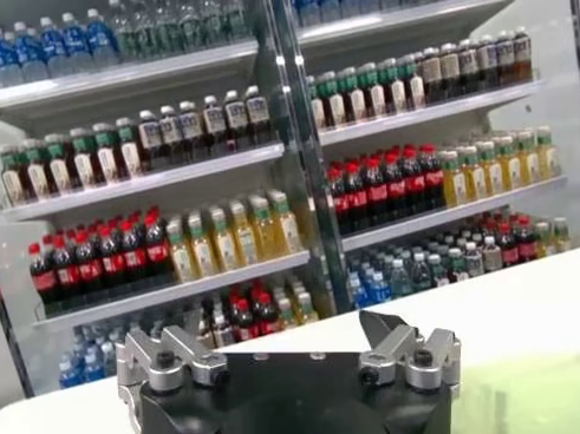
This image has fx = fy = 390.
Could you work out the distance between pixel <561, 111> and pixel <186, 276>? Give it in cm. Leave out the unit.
141.9

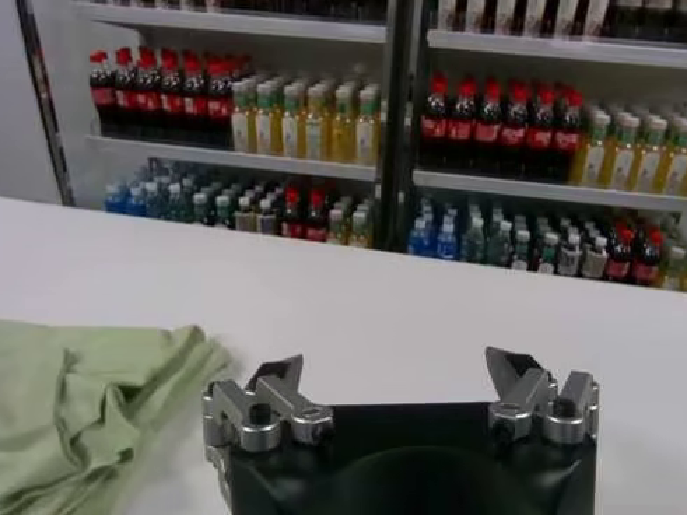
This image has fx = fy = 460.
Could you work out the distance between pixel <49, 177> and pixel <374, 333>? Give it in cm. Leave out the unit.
232.5

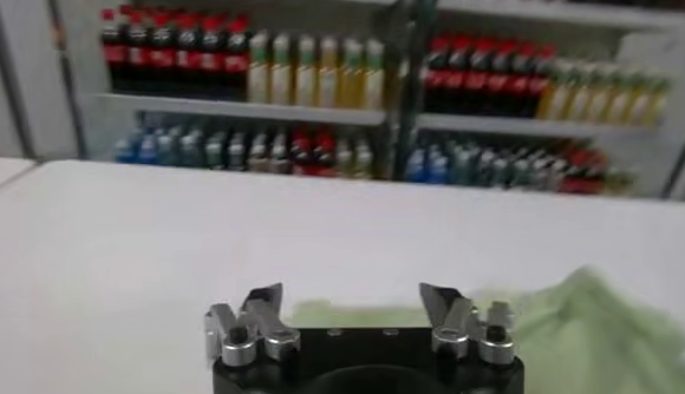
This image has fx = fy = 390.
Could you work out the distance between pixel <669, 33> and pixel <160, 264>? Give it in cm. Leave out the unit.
176.8

